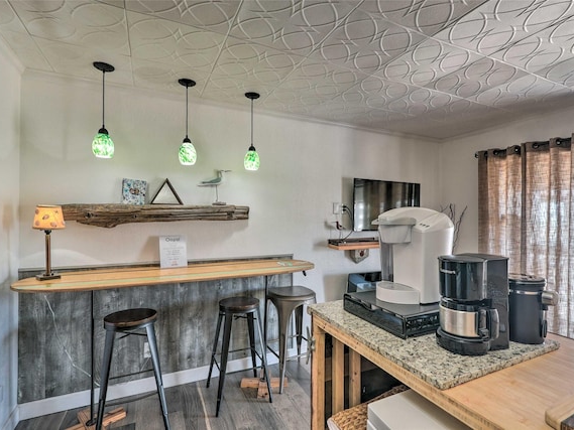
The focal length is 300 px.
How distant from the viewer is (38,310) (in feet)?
7.04

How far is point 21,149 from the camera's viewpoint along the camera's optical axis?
6.95 ft

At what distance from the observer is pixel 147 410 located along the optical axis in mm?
2190

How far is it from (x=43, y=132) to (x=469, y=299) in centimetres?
280

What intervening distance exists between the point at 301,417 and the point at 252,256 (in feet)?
4.41

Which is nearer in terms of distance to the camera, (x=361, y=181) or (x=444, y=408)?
(x=444, y=408)

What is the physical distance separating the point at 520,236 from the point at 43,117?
430cm

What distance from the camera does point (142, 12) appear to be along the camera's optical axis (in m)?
1.50

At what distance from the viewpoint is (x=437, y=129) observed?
351cm

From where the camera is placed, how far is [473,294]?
100 centimetres

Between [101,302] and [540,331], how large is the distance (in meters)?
2.66

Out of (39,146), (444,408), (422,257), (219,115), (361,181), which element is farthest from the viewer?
(361,181)

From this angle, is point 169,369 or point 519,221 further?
point 519,221

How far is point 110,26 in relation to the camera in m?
1.62

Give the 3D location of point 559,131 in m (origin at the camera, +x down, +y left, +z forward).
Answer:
(-0.79, -2.58, 2.76)

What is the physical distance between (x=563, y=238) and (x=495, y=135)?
4.30 ft

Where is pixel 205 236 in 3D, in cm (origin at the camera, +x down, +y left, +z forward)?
(19, 73, 266)

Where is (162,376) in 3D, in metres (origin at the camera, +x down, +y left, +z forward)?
(1.32, 1.01, 2.45)

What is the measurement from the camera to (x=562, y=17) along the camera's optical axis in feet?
4.84

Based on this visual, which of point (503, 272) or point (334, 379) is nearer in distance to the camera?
point (503, 272)

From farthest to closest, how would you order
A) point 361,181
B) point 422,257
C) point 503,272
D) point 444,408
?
1. point 361,181
2. point 422,257
3. point 503,272
4. point 444,408

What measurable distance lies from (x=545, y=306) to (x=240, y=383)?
226cm

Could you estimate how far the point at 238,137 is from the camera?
9.23ft
